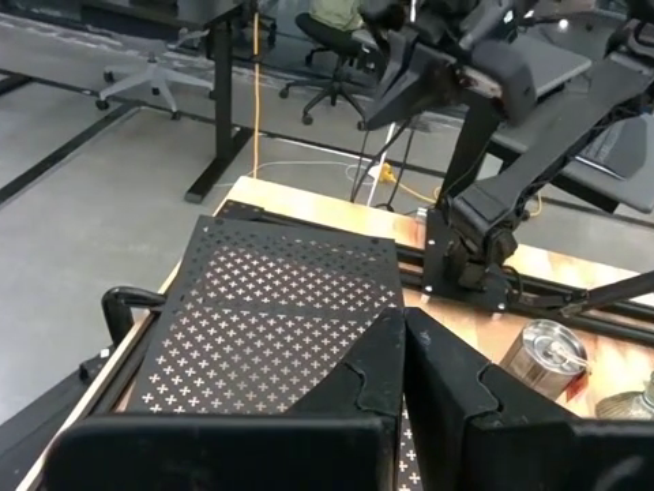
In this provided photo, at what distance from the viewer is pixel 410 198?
233.1 centimetres

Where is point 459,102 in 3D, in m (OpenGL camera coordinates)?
(0.114, 0.122, -0.371)

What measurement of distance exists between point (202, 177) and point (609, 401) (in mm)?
1962

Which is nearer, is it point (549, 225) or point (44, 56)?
point (549, 225)

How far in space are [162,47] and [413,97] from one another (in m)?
3.27

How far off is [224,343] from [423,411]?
12.05 inches

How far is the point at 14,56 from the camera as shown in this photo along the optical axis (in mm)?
2883

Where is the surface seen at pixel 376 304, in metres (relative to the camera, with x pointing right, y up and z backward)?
(0.048, -0.057, -0.420)

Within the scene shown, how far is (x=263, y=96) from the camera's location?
119.26 inches

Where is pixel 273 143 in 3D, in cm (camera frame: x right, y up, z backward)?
(-30.6, 58.5, -257.8)

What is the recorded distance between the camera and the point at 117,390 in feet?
1.50

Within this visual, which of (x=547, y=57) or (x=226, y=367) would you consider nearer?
(x=226, y=367)

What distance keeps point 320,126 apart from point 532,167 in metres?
2.41

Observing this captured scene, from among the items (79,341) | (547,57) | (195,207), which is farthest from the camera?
(195,207)

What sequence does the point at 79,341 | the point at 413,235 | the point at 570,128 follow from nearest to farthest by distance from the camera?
the point at 570,128 → the point at 413,235 → the point at 79,341

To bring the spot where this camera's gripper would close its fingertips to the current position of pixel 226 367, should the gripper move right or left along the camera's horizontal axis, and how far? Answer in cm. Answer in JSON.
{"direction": "left", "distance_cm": 9.5}

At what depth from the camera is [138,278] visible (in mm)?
1658

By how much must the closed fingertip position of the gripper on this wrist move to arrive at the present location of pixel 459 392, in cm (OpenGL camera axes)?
(0.2, -0.1, 4.5)

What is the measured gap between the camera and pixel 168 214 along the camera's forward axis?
196.0 centimetres

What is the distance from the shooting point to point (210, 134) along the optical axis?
2.55 m

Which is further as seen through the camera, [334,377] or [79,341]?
[79,341]

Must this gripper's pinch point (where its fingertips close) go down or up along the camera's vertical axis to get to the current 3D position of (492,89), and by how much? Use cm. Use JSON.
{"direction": "up", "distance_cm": 13.6}

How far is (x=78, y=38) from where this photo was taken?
3.25 meters

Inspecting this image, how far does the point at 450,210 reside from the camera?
0.57m

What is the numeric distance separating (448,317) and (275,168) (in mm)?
1904

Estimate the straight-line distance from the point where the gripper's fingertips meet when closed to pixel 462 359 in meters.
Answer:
0.03

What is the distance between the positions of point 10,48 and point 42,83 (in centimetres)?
55.5
